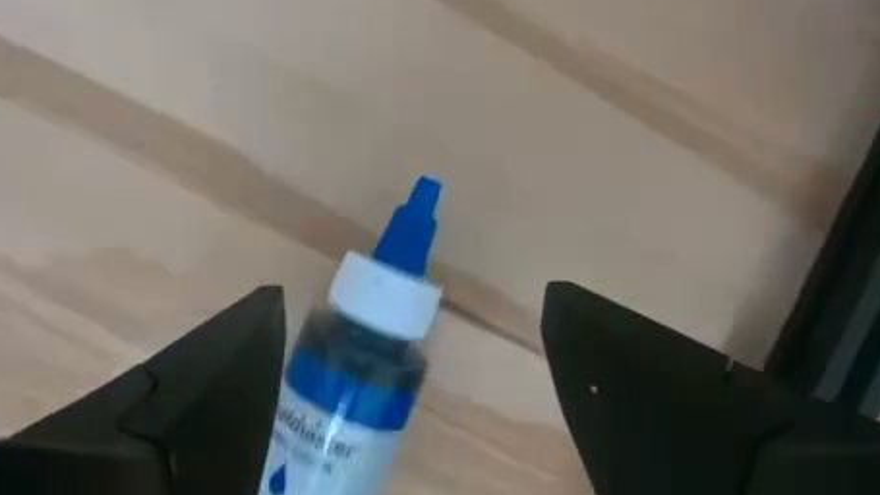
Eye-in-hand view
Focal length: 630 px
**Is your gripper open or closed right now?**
My gripper is open.

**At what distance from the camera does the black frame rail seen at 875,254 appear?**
Along the camera's viewing axis, the black frame rail seen at 875,254 is 6.8 in out.

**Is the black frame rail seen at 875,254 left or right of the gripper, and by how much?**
Taken left-right from the claw, the black frame rail seen at 875,254 is located 5.2 in to the right.

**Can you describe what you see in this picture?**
A bottle with a white collar and a blue pointed tip lies on a pale wood-grain surface between two black gripper fingers, with a dark edge of something along the right side.

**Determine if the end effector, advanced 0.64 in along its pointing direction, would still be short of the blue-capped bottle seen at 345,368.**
Yes

